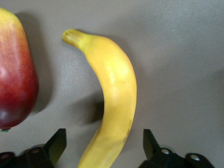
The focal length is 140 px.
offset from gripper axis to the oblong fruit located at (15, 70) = 8.1 centimetres left and 8.0 centimetres up
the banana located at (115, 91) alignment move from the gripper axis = 1.3 centimetres right and 5.9 centimetres up
